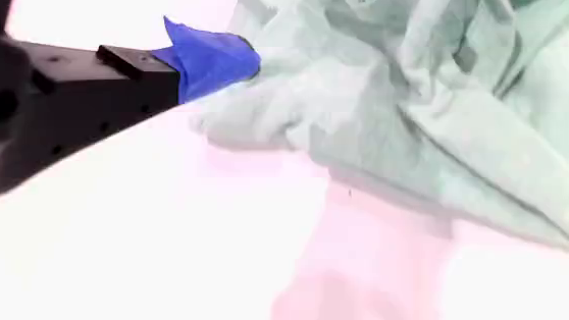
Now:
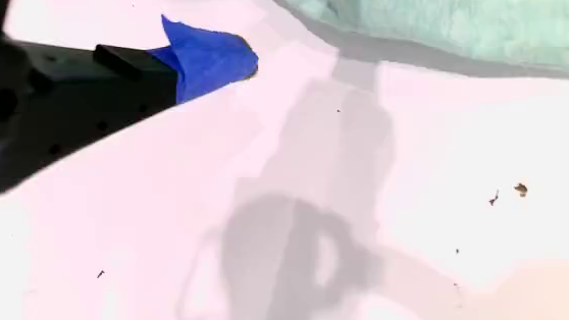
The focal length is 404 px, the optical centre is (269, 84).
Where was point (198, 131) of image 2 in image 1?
out of view
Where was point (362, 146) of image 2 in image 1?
out of view
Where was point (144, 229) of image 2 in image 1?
out of view
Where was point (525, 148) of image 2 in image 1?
out of view
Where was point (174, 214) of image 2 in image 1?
out of view
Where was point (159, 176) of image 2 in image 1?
out of view
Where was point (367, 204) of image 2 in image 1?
out of view
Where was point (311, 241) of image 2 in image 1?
out of view
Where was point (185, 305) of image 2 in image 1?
out of view
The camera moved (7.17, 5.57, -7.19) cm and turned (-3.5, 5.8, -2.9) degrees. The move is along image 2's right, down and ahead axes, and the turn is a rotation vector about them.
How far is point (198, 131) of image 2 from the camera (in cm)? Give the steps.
Same point in image 1: out of view, so can't triangulate
Depth: about 18.3 cm
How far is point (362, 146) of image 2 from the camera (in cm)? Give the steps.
Same point in image 1: out of view, so can't triangulate
Depth: about 14.0 cm
